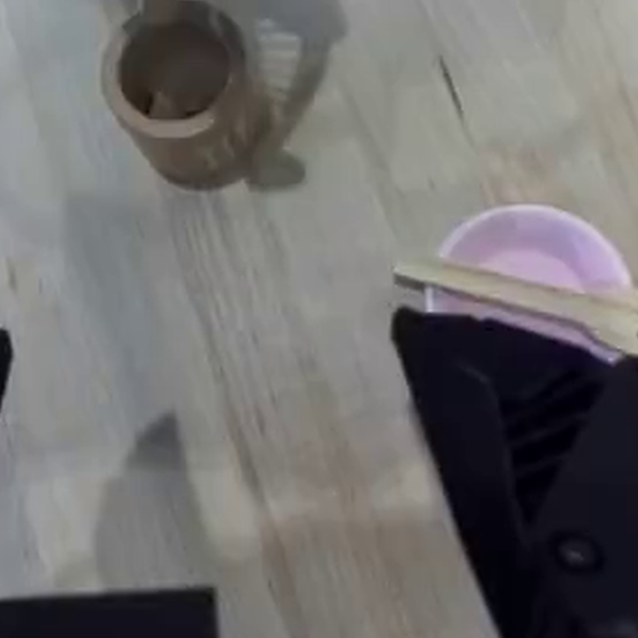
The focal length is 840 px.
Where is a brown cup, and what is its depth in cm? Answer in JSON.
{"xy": [177, 69], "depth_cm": 35.4}
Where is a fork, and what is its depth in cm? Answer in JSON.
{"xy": [636, 320], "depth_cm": 31.6}
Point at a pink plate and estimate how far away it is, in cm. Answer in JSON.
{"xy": [524, 242], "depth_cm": 34.0}
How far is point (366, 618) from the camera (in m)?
0.328
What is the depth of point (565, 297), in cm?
32.3
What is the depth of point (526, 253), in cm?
34.1
